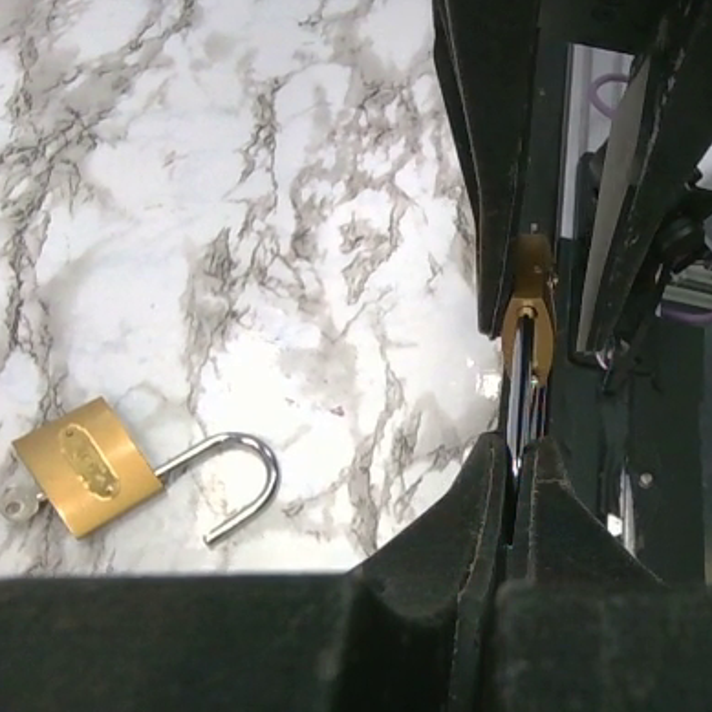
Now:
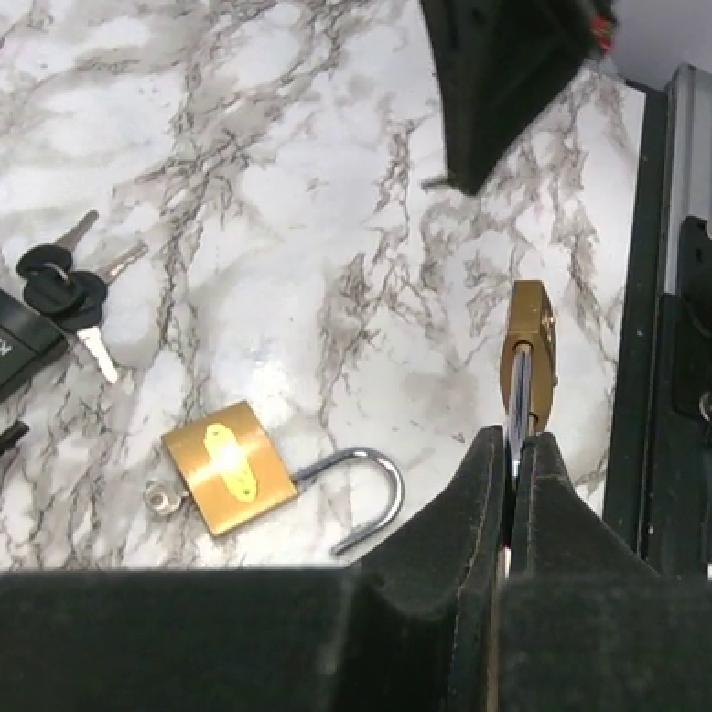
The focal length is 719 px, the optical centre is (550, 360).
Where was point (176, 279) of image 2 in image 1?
[24, 275]
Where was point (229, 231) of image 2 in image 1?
[79, 218]
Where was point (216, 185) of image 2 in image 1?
[62, 170]
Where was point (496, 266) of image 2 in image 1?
[375, 227]
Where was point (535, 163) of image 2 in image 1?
[415, 111]
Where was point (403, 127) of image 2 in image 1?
[268, 86]
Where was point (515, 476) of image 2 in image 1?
on the gripper
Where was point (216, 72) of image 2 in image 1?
[55, 45]
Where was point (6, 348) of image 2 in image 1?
out of view
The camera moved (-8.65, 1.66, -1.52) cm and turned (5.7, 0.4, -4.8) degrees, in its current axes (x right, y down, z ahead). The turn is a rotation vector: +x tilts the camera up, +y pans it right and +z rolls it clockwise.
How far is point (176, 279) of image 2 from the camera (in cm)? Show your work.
In image 1: (24, 275)
Lens distortion: too large to triangulate
Depth by eye ≈ 46.1 cm
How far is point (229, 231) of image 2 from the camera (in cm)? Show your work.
In image 1: (79, 218)
Lens distortion: too large to triangulate
Depth by eye ≈ 48.9 cm
